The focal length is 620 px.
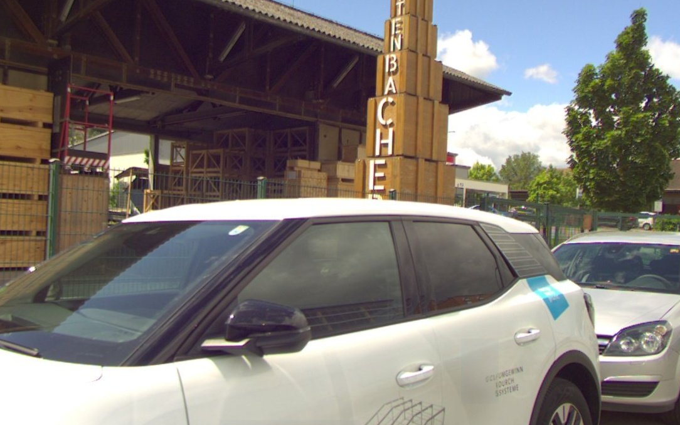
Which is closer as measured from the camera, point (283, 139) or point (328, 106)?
point (328, 106)

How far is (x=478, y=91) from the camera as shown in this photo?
69.7ft

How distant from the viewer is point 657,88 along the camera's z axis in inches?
956

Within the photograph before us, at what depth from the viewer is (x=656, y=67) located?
79.8 feet

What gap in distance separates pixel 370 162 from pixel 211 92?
7.41 metres

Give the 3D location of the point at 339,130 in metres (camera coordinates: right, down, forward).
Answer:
(-0.09, -2.50, 19.98)

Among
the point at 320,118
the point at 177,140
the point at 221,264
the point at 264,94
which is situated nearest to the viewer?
the point at 221,264

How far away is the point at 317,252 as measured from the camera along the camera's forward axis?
8.08ft

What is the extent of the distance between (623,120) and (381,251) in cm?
2377

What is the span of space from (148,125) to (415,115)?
16.9m

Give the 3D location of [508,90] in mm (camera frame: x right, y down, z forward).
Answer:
(5187, -3686, 20609)

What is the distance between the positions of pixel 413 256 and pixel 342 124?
57.1 ft

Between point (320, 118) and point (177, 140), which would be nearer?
point (320, 118)

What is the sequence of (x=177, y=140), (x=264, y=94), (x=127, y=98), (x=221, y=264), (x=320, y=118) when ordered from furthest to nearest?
(x=177, y=140)
(x=127, y=98)
(x=320, y=118)
(x=264, y=94)
(x=221, y=264)

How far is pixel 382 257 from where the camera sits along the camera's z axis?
270cm

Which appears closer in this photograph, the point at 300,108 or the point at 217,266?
the point at 217,266

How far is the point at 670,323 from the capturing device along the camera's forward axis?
516 centimetres

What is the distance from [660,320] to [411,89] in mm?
6255

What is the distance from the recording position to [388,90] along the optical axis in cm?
1058

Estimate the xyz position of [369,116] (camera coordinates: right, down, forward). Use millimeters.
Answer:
(463, -1533, 10583)

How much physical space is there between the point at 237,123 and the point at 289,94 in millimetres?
10209

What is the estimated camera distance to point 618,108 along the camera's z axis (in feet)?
85.6

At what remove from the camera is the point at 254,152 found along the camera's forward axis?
82.4ft
